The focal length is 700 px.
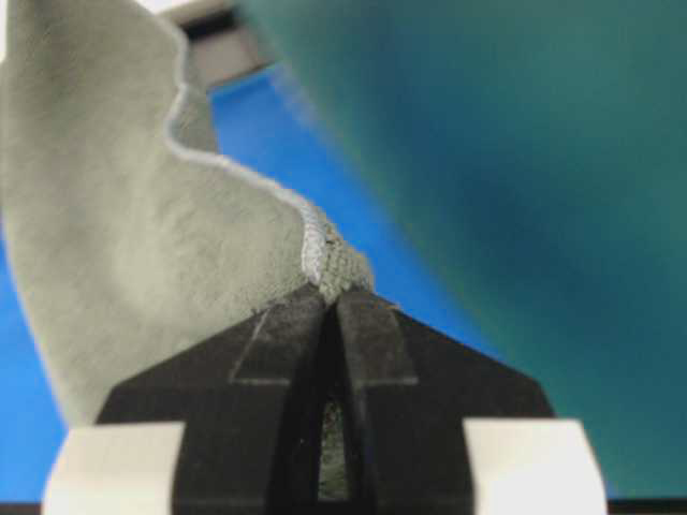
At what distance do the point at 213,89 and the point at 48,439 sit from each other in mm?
443

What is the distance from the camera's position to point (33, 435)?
1.819 feet

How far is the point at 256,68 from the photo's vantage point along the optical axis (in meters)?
0.83

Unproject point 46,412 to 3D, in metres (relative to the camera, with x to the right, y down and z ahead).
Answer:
(-0.238, 0.118, 0.568)

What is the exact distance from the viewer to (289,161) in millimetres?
727

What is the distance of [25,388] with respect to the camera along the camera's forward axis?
58.4 centimetres

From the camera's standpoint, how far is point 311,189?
0.70 metres

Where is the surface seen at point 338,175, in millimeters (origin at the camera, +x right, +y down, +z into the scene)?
(-1, -94, 711)

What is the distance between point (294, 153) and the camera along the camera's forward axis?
734 mm

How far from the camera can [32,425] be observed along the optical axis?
56.0cm

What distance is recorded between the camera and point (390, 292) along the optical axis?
0.62 meters

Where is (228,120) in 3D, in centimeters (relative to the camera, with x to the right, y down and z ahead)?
(-12.3, -16.3, 77.3)

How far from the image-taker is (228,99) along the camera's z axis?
2.624 ft
